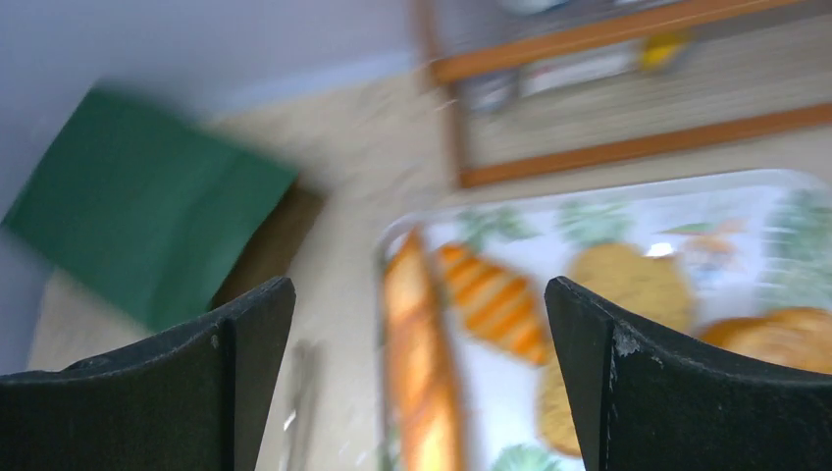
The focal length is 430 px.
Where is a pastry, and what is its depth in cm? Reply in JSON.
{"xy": [493, 293], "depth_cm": 41.1}
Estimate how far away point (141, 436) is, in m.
0.07
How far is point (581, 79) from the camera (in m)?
0.48
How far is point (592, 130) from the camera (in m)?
0.48
